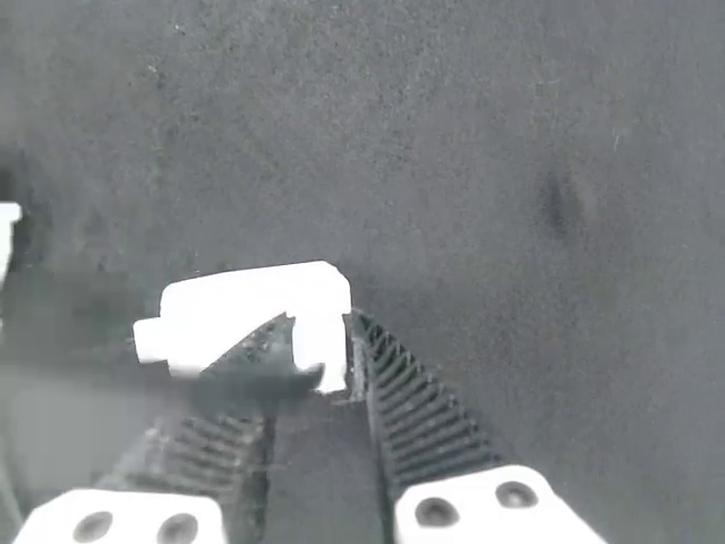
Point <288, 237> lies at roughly 0.14 metres from the camera.
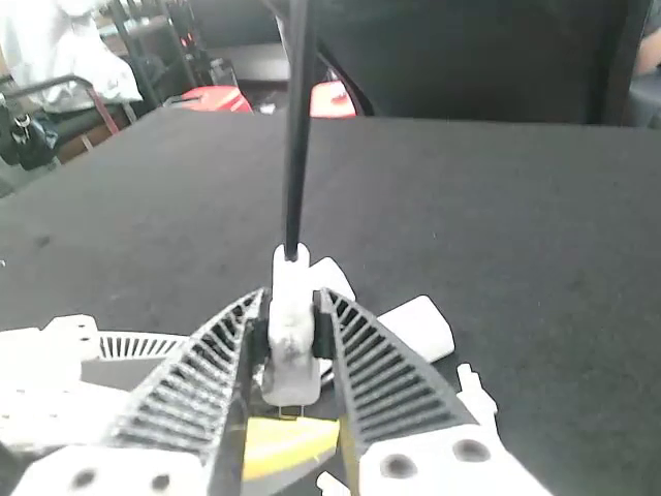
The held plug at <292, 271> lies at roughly 0.12 metres from the camera.
